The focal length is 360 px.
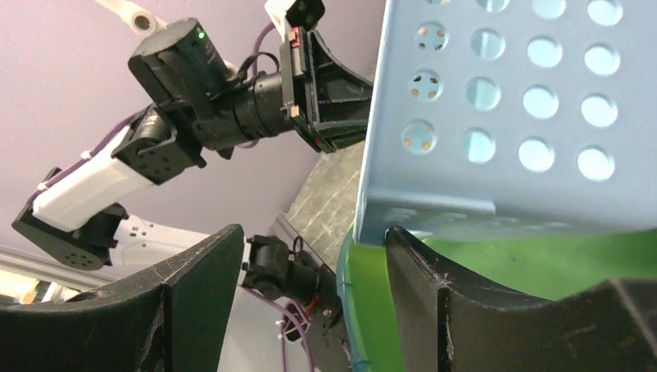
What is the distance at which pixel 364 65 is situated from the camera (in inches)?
35.07

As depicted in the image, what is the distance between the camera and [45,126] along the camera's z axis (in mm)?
656

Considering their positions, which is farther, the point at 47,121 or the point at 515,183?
the point at 47,121

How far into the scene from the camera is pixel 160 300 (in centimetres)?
7.6

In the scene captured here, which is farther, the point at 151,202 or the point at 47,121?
the point at 151,202

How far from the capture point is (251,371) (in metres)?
0.685

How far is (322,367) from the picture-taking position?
0.537 meters

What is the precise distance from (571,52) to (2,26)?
82.1 centimetres

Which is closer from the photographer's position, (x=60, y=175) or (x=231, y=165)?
(x=60, y=175)

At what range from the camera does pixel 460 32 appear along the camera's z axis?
119 mm

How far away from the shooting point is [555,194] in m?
0.113

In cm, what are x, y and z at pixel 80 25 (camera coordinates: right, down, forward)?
(-44.8, -28.9, 63.7)

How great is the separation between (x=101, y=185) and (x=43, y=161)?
40.6cm

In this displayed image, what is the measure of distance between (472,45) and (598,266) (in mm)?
305

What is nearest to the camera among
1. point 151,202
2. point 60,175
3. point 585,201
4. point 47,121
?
point 585,201

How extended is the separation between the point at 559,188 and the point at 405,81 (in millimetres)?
60

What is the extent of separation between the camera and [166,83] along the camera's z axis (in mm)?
295

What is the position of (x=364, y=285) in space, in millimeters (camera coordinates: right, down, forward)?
(46, 130, 462)

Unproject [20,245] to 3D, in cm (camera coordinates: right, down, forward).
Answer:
(-60.1, 11.6, 68.5)

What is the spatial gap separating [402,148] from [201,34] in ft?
0.809

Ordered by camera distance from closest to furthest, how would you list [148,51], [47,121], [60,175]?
[148,51] < [60,175] < [47,121]

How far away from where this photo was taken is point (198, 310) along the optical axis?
0.098 metres

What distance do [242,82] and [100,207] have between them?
0.830ft
